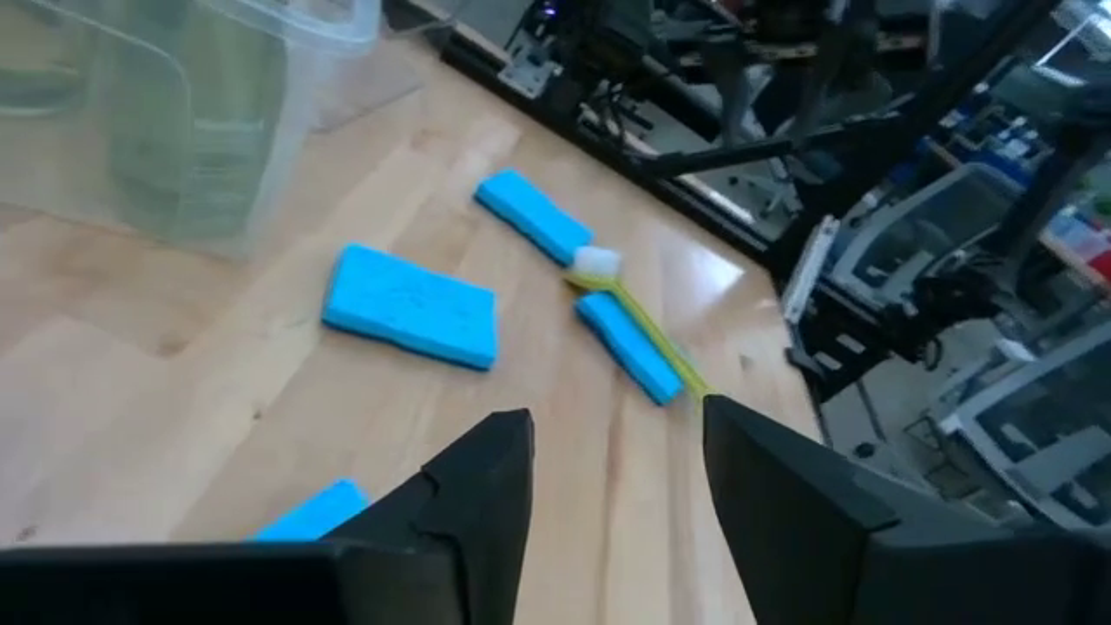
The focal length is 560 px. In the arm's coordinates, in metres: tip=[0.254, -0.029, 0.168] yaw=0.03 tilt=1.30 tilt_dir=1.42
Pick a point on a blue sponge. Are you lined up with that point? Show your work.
Blue sponge: pixel (403, 304)
Spot straight below the gripper: below the image
Gap right in the image: about -0.025 m
Gap up in the image: about 0.198 m
Image right, in the arm's axes = (cos(yaw), sin(yaw)) = (cos(0.03), sin(0.03)) = (1.000, 0.030)
Image up, in the arm's axes = (-sin(yaw), cos(yaw)) = (-0.030, 1.000)
Move = gap right * image right + gap up * image up = -0.025 * (1.000, 0.030) + 0.198 * (-0.030, 1.000) = (-0.031, 0.197) m
Goal = tip + move = (0.254, -0.029) + (-0.031, 0.197) = (0.223, 0.168) m
Length of the move = sqrt((-0.031)^2 + 0.197^2) = 0.199 m
Lined up (within 0.02 m)? 0.199 >= 0.02, so no
